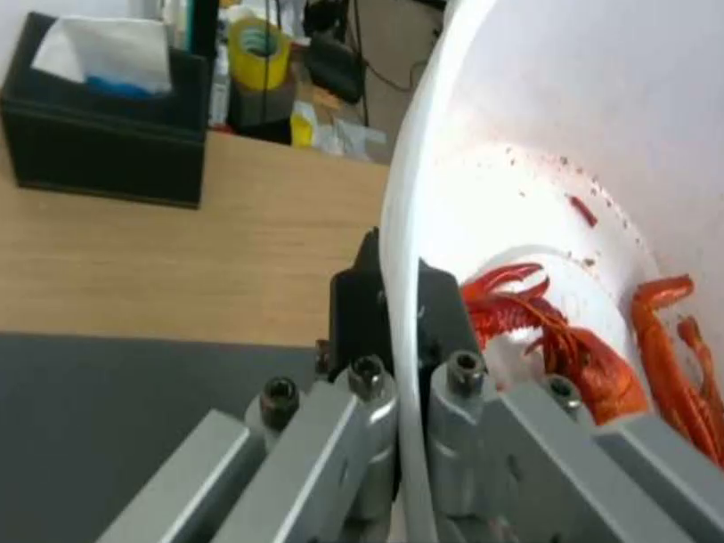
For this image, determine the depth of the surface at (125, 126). The estimated depth of the surface at (125, 126) from the camera is 46.9 centimetres.
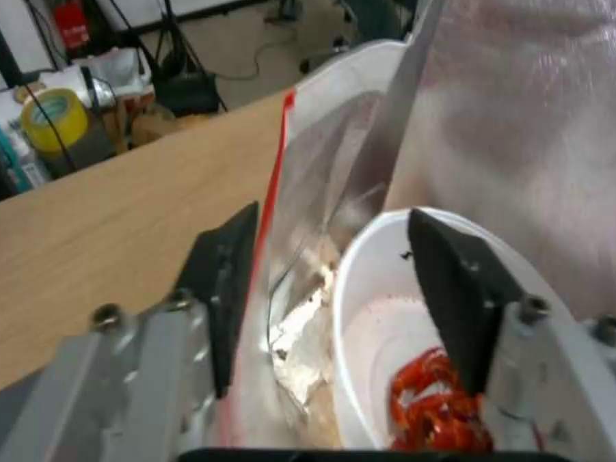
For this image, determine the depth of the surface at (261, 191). The estimated depth of the surface at (261, 191) from the camera is 55.6 centimetres.
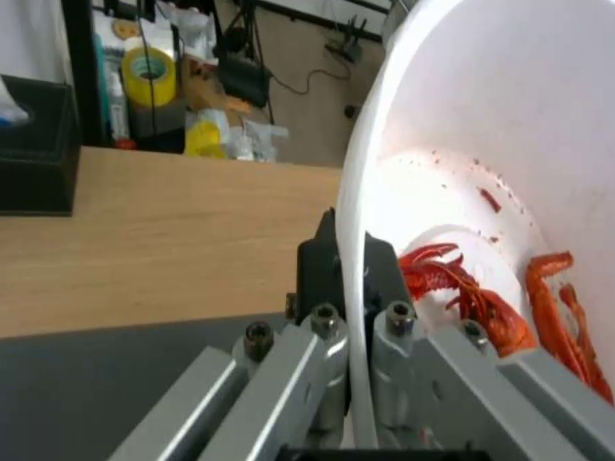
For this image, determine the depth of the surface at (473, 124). The estimated depth of the surface at (473, 124) from the camera is 21.3 centimetres.
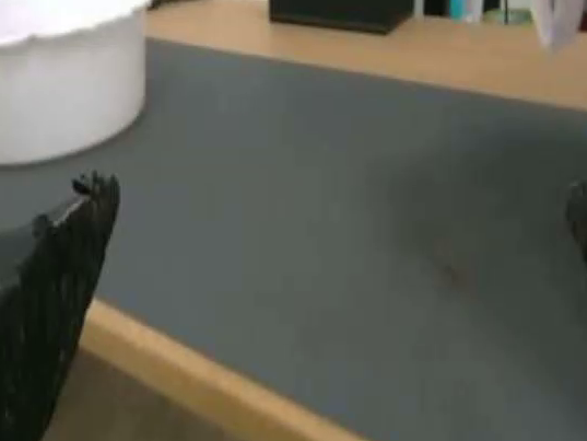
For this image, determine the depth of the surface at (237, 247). The estimated depth of the surface at (237, 247) from the camera is 38.5 centimetres.
